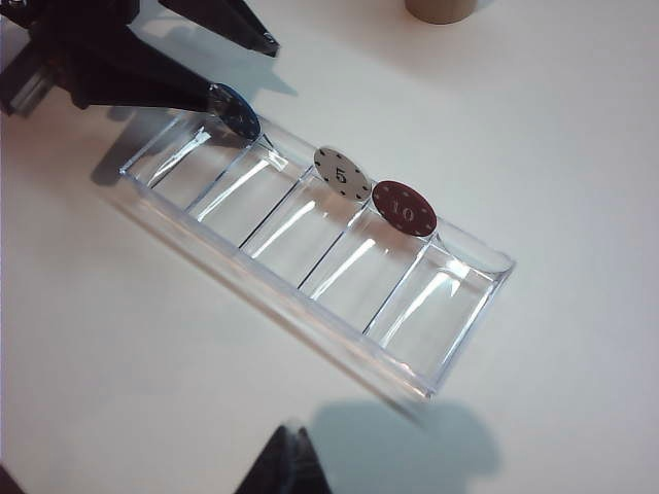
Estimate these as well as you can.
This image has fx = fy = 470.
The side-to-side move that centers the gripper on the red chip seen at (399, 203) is 3.9 cm to the right.
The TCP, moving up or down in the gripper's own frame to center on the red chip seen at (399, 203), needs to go 2.7 cm down.
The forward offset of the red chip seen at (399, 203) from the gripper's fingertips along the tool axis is 15.8 cm.
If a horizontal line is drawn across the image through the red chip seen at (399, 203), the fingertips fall below it.
